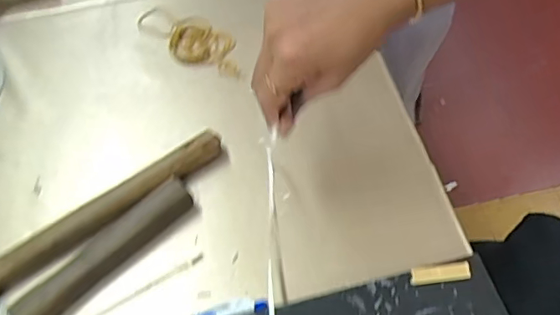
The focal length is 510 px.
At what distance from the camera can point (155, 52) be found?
0.525 metres

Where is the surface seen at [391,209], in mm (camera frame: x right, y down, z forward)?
(91, 43, 414)

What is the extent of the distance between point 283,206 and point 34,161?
0.742 ft

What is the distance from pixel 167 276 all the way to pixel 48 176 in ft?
0.486

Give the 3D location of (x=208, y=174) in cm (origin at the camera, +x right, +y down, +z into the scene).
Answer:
(-6.2, 1.5, 43.9)

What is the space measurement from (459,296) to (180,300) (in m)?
0.199

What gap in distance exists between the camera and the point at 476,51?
1327 mm

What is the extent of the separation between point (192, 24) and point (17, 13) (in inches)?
8.30

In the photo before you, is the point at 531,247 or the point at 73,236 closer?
the point at 73,236

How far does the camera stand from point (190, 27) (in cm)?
54.0

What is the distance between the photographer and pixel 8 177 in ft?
1.468

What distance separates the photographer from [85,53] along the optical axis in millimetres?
531

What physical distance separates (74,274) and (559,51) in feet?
4.628

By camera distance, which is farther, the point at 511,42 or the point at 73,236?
the point at 511,42

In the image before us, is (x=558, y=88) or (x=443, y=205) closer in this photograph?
(x=443, y=205)

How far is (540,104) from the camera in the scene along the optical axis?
4.714ft

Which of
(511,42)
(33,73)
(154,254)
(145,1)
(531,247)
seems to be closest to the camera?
(154,254)

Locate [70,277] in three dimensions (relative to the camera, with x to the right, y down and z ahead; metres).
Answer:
(-0.154, 0.089, 0.375)

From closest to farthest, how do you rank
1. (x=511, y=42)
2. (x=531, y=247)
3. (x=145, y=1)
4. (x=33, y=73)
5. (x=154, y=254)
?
(x=154, y=254) → (x=531, y=247) → (x=33, y=73) → (x=145, y=1) → (x=511, y=42)

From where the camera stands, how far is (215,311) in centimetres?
36.0

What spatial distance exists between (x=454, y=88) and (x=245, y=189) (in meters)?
1.085

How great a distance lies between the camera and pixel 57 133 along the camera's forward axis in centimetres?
47.0

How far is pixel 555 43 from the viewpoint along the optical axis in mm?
1363
